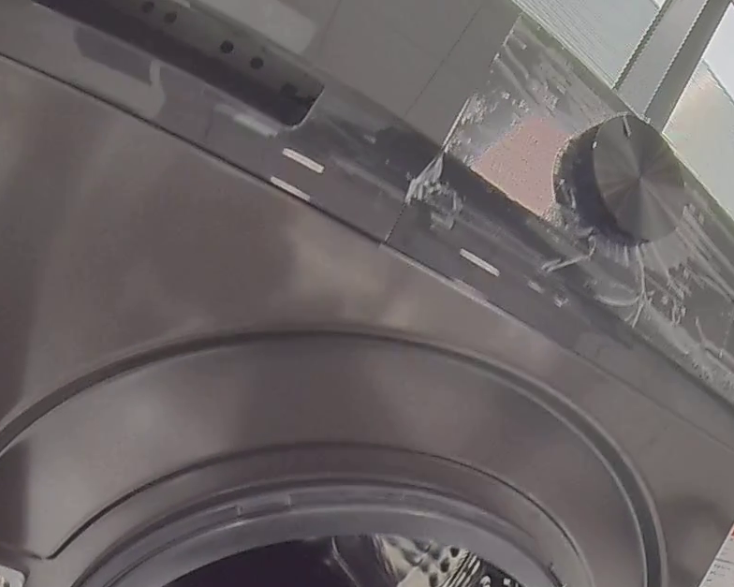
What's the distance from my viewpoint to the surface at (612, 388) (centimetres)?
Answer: I'd say 21.3 cm.
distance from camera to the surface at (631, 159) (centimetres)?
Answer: About 19.4 cm from the camera.
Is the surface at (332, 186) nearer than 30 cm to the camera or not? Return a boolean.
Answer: true
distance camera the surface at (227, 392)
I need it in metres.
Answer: 0.190 m, roughly.
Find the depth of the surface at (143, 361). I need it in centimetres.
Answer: 18.2 cm.
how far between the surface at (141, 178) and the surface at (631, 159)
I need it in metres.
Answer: Close to 0.190 m.
